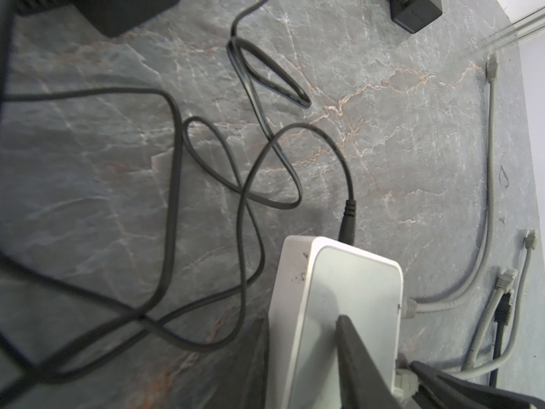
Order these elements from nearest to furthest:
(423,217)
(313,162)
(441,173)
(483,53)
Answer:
(313,162)
(423,217)
(441,173)
(483,53)

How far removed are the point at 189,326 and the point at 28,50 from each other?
9.4cm

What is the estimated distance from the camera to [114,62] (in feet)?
0.274

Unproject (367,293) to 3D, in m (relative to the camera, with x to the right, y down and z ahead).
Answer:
(0.045, 0.039, 0.104)

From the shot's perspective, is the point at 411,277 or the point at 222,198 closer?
the point at 222,198

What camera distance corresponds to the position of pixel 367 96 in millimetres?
152

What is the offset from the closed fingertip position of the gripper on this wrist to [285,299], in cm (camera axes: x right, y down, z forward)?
(-0.4, -1.3, 0.2)

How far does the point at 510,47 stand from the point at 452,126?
367 mm

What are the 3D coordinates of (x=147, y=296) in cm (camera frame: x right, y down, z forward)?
(-4.2, 2.9, 8.4)

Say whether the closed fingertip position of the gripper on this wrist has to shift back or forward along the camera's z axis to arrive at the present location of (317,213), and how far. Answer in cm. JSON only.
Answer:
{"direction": "forward", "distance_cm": 3.0}

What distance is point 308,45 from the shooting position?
0.422ft

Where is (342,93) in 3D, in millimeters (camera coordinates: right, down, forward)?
(44, -65, 140)

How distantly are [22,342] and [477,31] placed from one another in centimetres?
48.6

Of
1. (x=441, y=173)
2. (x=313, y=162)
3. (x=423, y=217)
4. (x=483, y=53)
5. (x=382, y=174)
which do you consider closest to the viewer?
(x=313, y=162)

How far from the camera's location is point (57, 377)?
7.3 cm

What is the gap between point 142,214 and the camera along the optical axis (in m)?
0.085

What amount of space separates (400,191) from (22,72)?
19.3 cm

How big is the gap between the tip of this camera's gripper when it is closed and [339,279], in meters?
0.028

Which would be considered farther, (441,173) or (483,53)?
(483,53)

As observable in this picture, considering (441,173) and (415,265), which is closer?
(415,265)

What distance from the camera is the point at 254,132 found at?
108 mm

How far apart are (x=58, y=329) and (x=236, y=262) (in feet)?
0.177

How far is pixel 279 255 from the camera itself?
0.110 meters

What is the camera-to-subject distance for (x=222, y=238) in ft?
0.320

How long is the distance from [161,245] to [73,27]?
7.0 cm

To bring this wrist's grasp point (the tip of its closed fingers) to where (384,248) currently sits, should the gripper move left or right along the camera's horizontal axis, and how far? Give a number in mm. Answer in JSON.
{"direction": "right", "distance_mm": 67}

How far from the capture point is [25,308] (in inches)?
2.79
